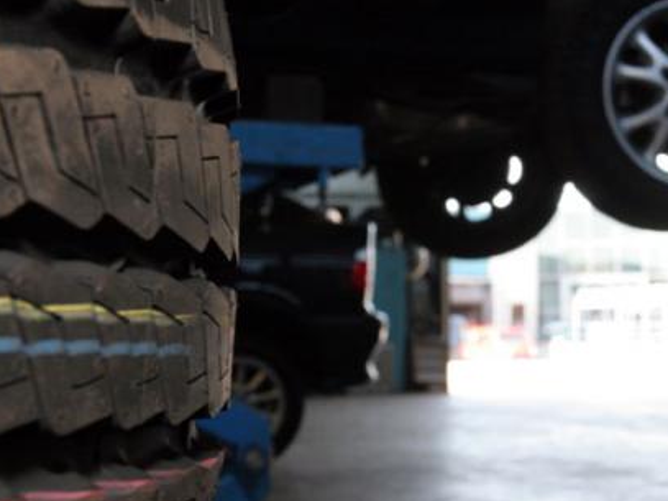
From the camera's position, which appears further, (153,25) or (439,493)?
(439,493)

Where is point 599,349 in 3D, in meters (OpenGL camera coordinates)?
(5.71, -2.12, -27.22)

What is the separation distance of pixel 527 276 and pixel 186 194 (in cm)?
3859

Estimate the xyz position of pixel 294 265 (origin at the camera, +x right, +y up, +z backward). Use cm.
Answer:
(-17, -6, -551)

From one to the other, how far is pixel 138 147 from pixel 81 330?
6.1 inches

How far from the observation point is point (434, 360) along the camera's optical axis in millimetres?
13167

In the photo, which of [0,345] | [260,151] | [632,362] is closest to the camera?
[0,345]

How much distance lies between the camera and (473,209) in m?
4.60

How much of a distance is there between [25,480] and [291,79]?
11.1 feet

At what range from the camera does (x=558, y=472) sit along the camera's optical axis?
526cm

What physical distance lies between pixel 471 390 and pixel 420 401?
78.6 inches

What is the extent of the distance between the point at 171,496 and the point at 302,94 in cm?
329

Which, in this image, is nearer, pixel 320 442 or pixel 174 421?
pixel 174 421

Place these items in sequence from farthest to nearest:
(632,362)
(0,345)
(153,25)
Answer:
(632,362), (153,25), (0,345)

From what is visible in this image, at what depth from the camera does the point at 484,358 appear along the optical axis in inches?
1063

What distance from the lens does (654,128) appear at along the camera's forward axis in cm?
334

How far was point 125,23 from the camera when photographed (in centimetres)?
99

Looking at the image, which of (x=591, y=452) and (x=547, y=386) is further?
(x=547, y=386)

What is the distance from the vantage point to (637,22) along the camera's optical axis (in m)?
3.29

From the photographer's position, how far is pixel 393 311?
41.6ft

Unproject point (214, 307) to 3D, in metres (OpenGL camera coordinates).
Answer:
(-0.10, -0.05, -1.15)

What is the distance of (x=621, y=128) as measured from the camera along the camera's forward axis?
323 centimetres

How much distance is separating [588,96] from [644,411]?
20.4ft
